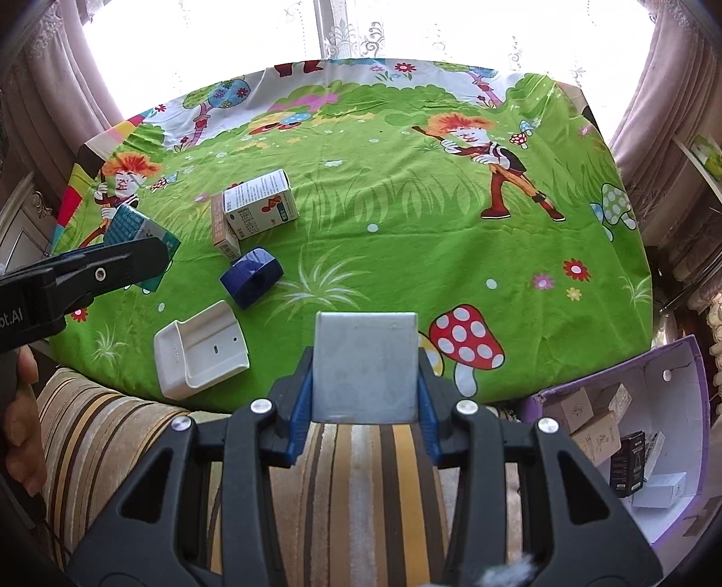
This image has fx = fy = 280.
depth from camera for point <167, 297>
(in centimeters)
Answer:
23.9 centimeters.
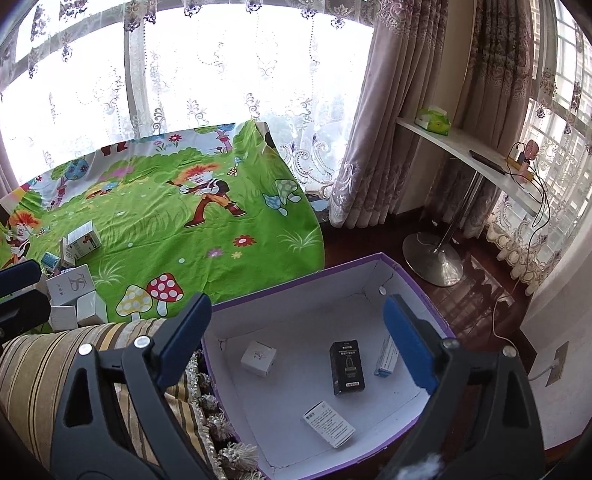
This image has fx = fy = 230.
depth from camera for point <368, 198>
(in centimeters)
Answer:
109.4 centimeters.
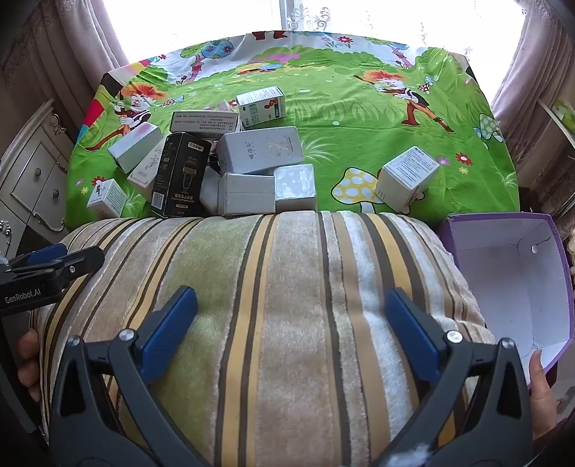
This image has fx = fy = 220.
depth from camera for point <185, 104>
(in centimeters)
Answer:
38.2 centimeters.
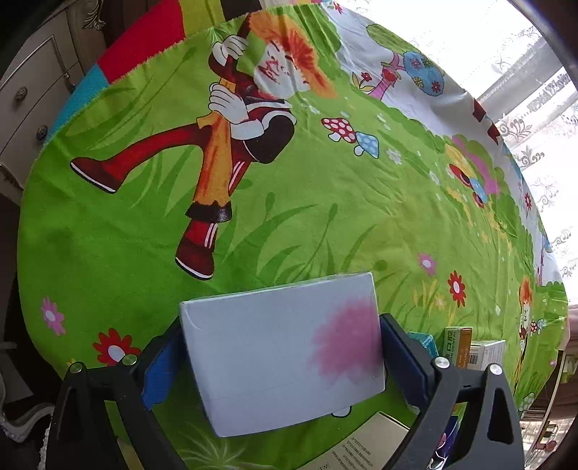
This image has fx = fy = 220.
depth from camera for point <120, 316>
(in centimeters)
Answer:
9.8 centimeters.
